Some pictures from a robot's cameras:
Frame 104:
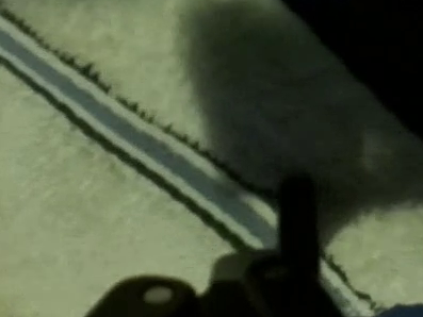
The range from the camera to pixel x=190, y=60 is 145 millimeters.
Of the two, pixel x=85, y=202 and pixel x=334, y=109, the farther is pixel x=85, y=202.
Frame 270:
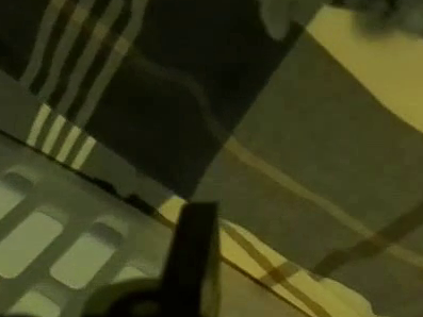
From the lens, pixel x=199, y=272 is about 128 millimeters away.
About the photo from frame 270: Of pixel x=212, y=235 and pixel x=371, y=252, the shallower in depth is pixel x=212, y=235.
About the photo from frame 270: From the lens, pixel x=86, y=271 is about 455 millimeters away.
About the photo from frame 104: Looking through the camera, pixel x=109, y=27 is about 142 millimeters away.
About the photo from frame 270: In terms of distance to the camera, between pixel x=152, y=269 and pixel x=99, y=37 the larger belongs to pixel x=152, y=269.
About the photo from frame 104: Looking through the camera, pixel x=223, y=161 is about 162 millimeters away.
